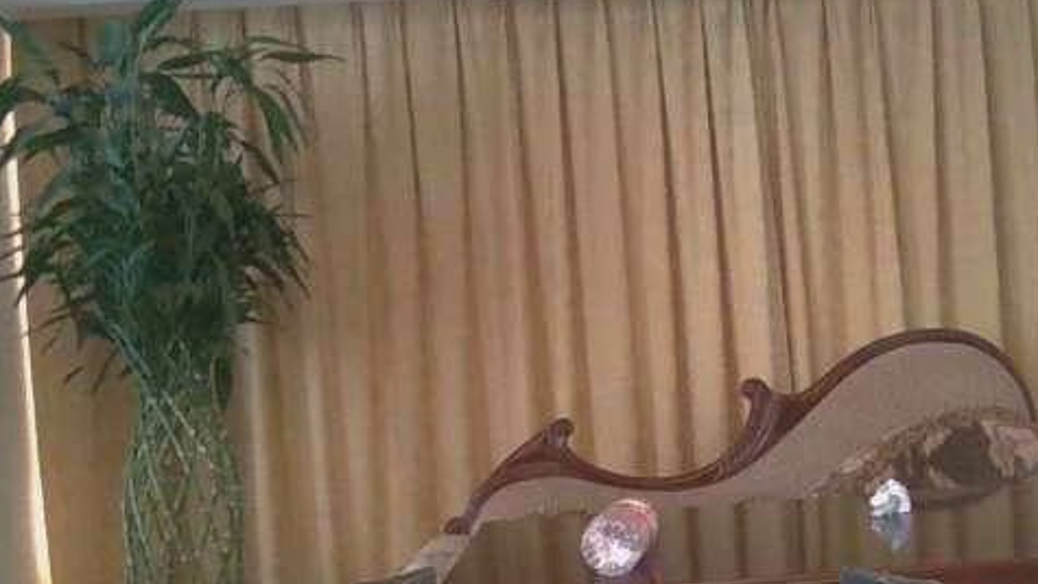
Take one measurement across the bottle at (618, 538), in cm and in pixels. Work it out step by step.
Actual size ≈ 7.5 cm
Edge pixels: (588, 521), (647, 554)
Size in the image = sqrt((647 - 588)^2 + (554 - 521)^2) = 68 px
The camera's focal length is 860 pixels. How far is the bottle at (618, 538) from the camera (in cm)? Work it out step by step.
Distance = focal length * actual size / size in the image = 860 * 7.5 / 68 = 94.9 cm
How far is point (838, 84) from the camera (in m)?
3.02
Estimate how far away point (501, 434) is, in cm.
296.1
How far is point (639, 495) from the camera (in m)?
2.37
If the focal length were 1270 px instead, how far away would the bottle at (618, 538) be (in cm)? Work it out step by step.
Distance = focal length * actual size / size in the image = 1270 * 7.5 / 68 = 140.1 cm
